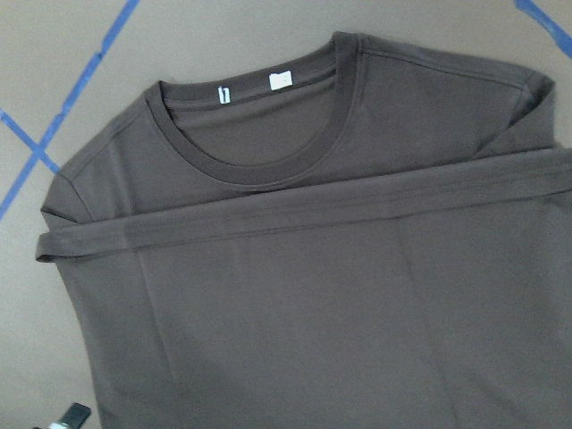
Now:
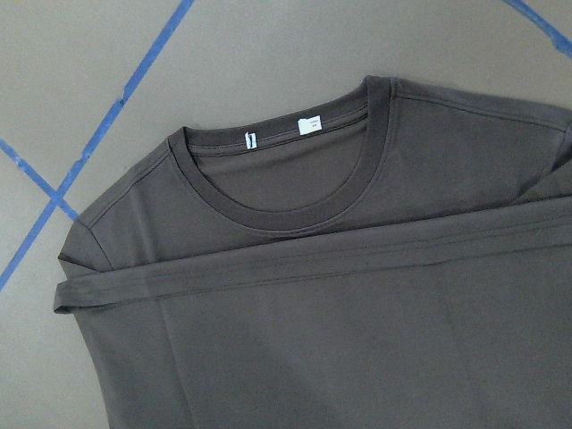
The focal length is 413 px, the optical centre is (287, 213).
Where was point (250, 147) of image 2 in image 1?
[224, 101]
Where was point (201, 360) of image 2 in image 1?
[177, 309]
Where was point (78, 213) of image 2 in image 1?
[58, 166]
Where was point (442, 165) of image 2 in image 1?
[406, 121]
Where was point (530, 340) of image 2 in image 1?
[484, 291]
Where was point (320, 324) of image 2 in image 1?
[288, 275]
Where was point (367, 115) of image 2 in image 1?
[336, 71]
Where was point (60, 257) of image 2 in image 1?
[42, 210]
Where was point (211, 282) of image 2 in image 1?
[186, 234]
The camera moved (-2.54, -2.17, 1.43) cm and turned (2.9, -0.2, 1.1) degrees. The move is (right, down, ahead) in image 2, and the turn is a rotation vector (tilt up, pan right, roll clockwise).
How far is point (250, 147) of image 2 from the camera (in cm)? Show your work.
Same point in image 1: (224, 101)
Lens distortion: small
Without the rotation = (224, 101) rotated by (-2.9, 0.2, -1.1) degrees = (224, 124)
Shift in x = 224 - 250 = -26 px
Pixels from centre = 224 - 287 = -63 px
Depth = (focal length · move right - pixels from centre · move ahead) / shift = (413 · (-2.54) - (-63) · 1.43) / (-26) = (-1049.02 - (-90.09)) / (-26) = -958.93 / (-26) = 36.9 cm
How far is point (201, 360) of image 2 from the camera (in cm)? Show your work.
Same point in image 1: (177, 309)
Lens distortion: small
Without the rotation = (177, 309) rotated by (-2.9, 0.2, -1.1) degrees = (179, 333)
Shift in y = 333 - 360 = -27 px
Pixels from centre = 333 - 213 = 120 px
Depth = (focal length · move down - pixels from centre · move ahead) / shift = (413 · (-2.17) - 120 · 1.43) / (-27) = (-896.21 - 171.6) / (-27) = -1067.81 / (-27) = 39.5 cm
